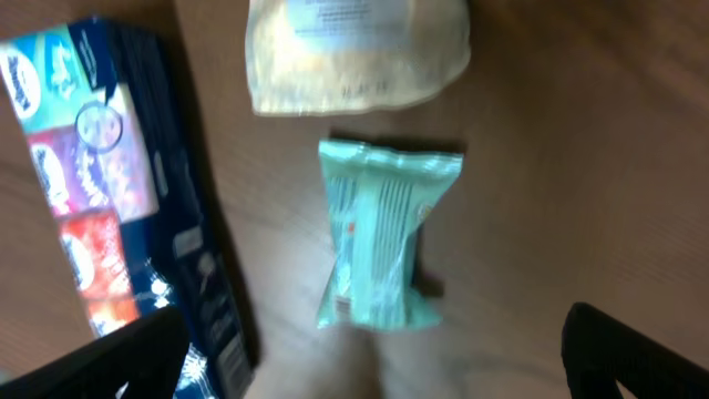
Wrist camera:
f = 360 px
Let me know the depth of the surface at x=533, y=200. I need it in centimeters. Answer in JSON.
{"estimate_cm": 23.1}
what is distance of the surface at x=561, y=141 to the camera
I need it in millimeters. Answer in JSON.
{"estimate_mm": 221}
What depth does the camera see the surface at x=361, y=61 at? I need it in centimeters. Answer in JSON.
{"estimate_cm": 19.4}
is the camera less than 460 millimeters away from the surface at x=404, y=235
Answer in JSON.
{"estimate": true}
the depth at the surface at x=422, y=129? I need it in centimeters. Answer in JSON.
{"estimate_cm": 23.1}
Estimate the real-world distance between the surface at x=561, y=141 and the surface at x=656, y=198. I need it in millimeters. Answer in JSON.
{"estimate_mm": 69}
